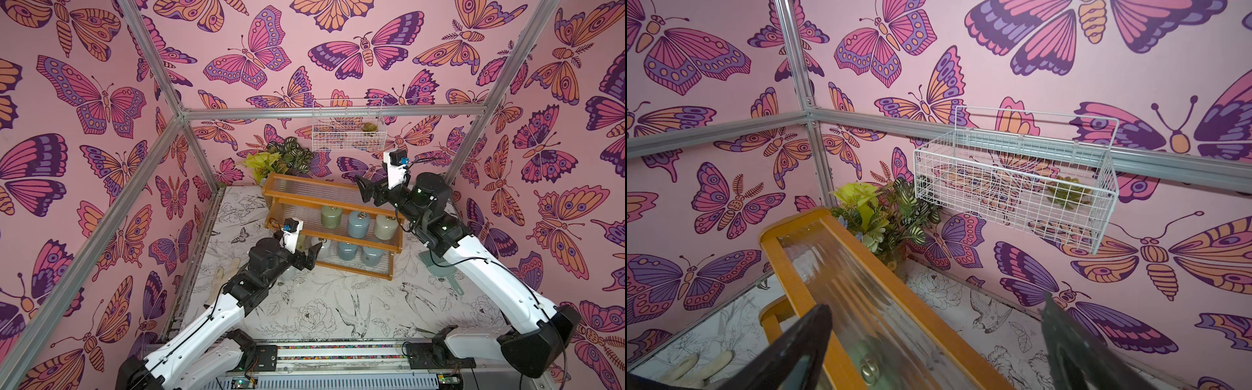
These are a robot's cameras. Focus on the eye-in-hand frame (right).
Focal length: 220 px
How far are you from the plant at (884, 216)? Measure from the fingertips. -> ~435 mm
